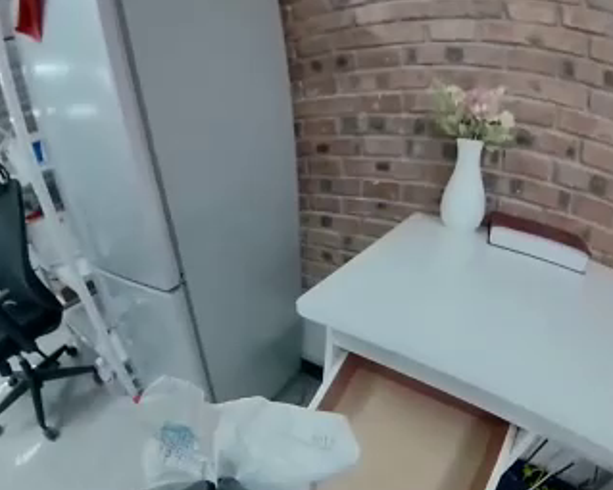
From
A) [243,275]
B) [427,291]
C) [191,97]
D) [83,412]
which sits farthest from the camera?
[83,412]

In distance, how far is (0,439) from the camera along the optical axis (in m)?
0.67

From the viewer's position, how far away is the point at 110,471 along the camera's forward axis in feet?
2.31

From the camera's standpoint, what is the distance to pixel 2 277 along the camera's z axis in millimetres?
911

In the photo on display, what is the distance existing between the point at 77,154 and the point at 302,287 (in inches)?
37.20

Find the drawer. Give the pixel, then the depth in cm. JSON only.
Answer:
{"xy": [427, 441], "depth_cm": 45.6}

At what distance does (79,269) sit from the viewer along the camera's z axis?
0.89 meters

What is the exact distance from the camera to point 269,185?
2.925 feet

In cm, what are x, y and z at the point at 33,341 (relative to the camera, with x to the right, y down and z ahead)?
(-110.2, 32.9, 80.1)

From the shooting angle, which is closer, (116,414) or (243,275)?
(243,275)

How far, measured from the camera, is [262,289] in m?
0.93

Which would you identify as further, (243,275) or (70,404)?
(70,404)

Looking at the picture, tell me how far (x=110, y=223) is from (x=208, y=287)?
0.30 m

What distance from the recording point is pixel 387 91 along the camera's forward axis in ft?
2.82

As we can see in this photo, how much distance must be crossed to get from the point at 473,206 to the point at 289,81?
2.205ft

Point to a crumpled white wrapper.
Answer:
[248, 441]

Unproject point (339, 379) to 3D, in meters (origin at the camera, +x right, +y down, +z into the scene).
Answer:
(0.068, 0.235, 0.498)

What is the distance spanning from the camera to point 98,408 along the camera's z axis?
976 mm

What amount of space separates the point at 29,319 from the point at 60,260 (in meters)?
0.33
